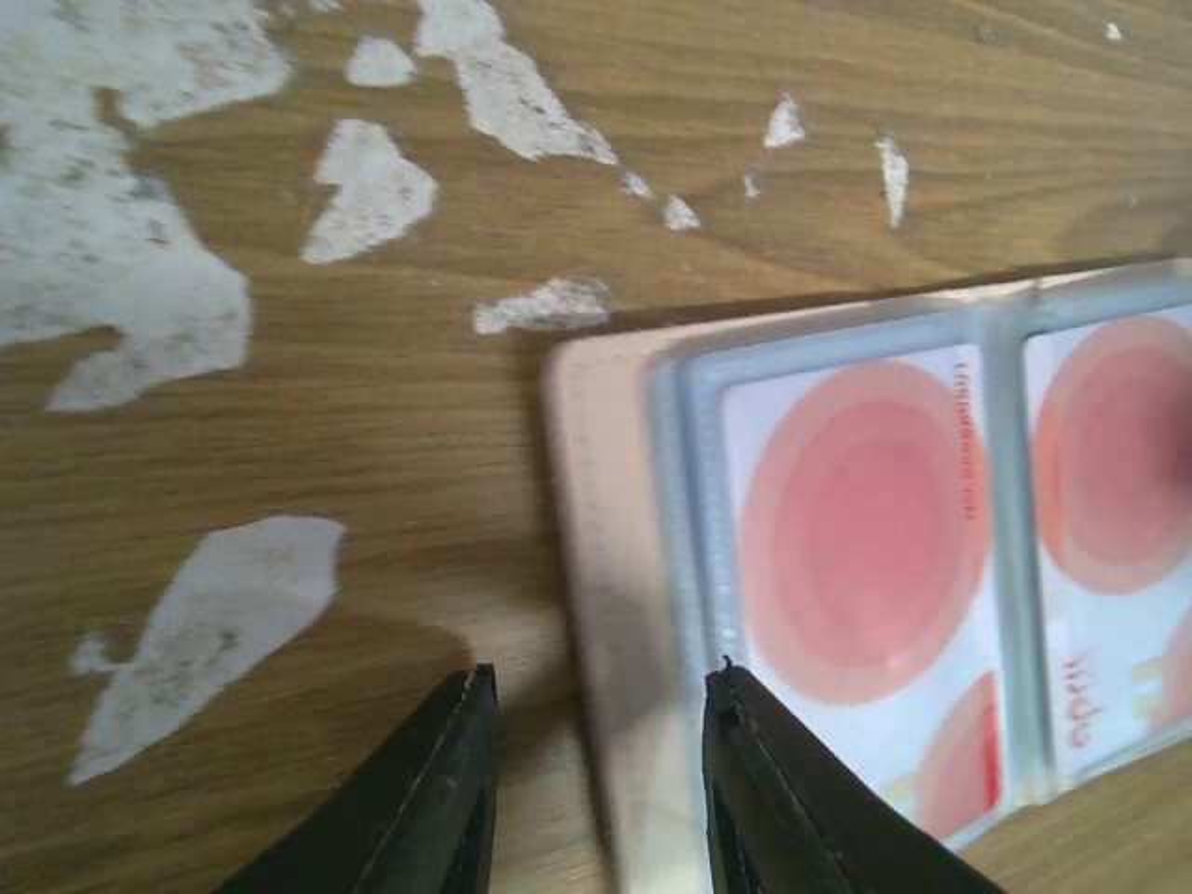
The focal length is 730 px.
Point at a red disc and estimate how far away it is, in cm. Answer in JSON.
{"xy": [863, 535], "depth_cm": 11.5}
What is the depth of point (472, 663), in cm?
9.7
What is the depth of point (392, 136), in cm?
8.9
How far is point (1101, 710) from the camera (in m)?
0.144
